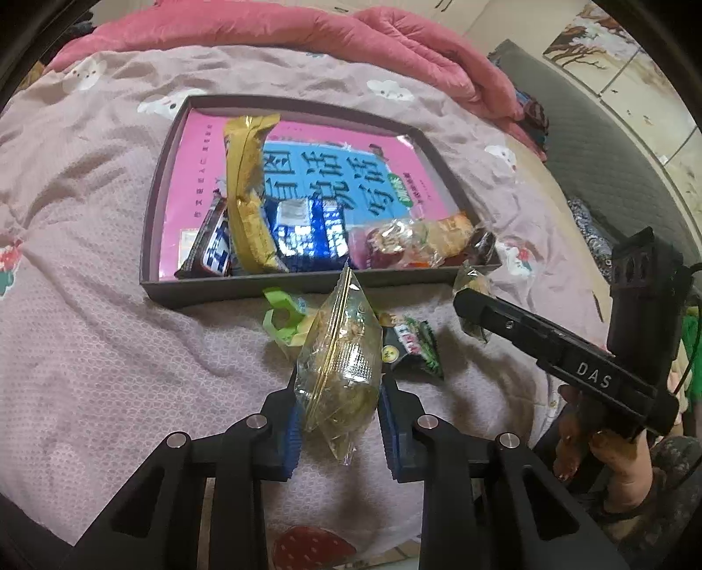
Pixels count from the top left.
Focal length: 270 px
<question>From this vantage point, how far off is the surface at column 128, row 269? Report lengths in metres. Leave out the unit.</question>
<answer>0.132</answer>
<question>Work out how far the surface at column 207, row 473 is from the camera's viewpoint. Report lengths in metres. Leave out the unit.</question>
<answer>0.062</answer>
<question>For the surface at column 483, row 265 and the surface at column 549, row 156, whose distance to the camera is larger?</question>
<answer>surface at column 549, row 156</answer>
<question>What distance is there between the surface at column 182, row 126 and the surface at column 207, row 473? Report lengths in metres. Leave out the unit.</question>
<answer>0.274</answer>
<question>Where along the depth axis is the surface at column 337, row 98, counting from the camera? Report lengths in metres. Leave out the unit.</question>
<answer>0.304</answer>
